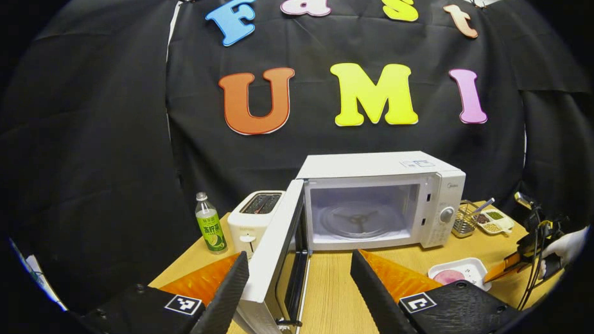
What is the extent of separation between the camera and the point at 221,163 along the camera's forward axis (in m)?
0.76

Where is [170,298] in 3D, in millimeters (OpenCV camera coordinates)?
(-60, 70, 63)

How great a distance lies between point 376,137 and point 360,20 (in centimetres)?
59.5

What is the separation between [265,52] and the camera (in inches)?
27.46

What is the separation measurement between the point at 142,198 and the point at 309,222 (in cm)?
64.3

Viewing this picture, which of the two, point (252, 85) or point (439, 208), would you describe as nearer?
point (439, 208)

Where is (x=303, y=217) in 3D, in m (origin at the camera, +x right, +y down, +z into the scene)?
(0.014, 0.126, 0.439)

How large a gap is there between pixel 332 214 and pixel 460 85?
0.83 metres

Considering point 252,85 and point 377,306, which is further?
point 252,85

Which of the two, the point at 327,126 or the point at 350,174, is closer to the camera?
the point at 350,174

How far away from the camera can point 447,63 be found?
61.4 centimetres

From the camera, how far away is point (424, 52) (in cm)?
63.0

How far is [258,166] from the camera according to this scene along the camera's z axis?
76.9cm

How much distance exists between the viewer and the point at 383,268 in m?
0.11

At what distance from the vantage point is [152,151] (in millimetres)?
646

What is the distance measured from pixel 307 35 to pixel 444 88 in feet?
2.06

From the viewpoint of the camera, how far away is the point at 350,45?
0.67m

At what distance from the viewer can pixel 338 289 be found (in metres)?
0.35

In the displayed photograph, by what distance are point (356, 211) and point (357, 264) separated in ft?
1.70

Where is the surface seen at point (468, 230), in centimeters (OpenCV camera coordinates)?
(50.3, 21.7, 42.0)

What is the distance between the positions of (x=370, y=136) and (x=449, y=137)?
0.36 m

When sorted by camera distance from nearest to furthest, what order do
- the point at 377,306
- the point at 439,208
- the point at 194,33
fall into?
the point at 377,306, the point at 439,208, the point at 194,33

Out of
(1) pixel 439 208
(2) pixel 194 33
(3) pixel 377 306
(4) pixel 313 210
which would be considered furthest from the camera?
(2) pixel 194 33
